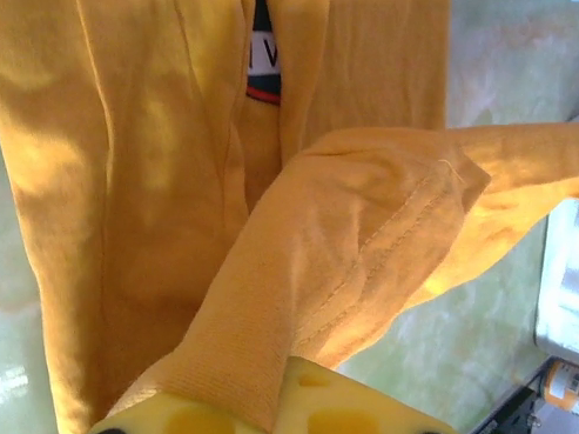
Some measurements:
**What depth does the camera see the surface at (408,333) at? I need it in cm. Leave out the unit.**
32.7

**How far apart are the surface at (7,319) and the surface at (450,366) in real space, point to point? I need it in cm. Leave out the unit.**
33.4

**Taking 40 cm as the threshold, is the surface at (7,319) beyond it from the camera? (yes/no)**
No

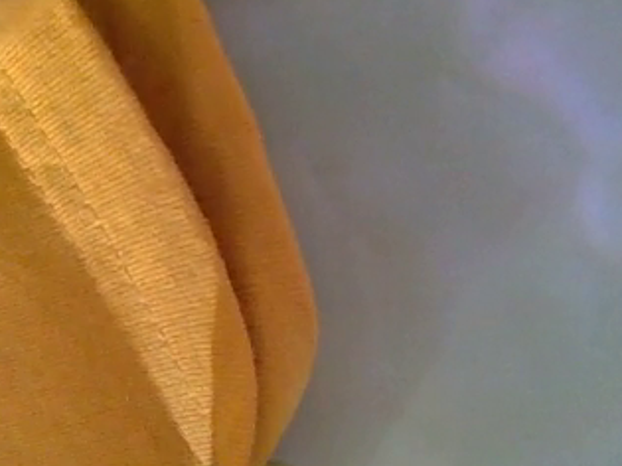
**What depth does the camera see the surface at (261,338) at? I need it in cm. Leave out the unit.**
9.2

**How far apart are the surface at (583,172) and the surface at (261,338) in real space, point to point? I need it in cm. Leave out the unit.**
4.1

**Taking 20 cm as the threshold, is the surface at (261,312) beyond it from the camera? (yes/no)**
No

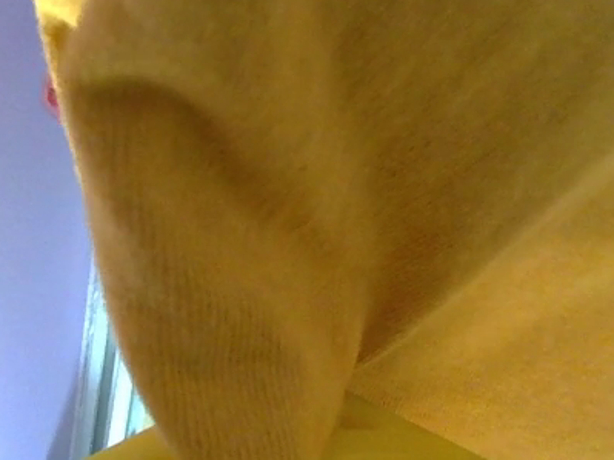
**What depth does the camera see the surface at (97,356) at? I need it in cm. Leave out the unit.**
36.5

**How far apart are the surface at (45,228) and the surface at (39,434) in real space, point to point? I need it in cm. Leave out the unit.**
14.8

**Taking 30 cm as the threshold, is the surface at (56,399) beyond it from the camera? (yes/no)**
Yes

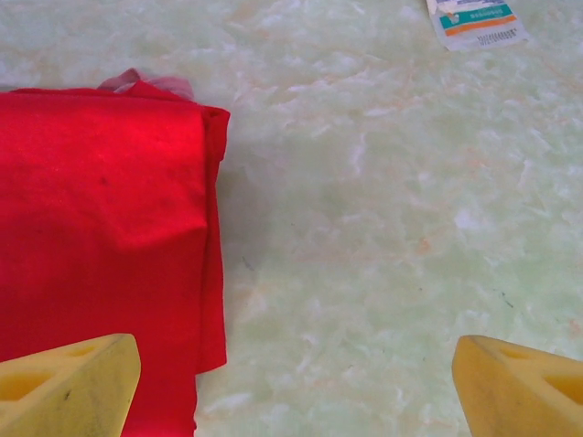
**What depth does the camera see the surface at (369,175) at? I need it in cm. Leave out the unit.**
28.8

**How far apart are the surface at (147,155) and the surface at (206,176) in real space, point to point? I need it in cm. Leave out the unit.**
3.6

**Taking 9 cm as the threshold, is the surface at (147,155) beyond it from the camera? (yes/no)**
Yes

